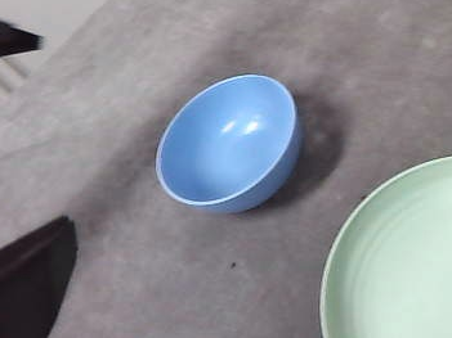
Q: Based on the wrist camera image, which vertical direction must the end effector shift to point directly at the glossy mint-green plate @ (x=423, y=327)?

down

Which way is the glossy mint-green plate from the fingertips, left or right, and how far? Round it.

3 inches to the right

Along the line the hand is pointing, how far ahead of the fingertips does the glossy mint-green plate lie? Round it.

8 inches

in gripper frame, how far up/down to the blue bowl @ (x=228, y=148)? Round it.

7 inches down

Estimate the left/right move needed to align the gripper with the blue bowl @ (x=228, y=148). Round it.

2 inches to the left

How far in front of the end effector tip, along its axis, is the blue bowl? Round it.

15 inches

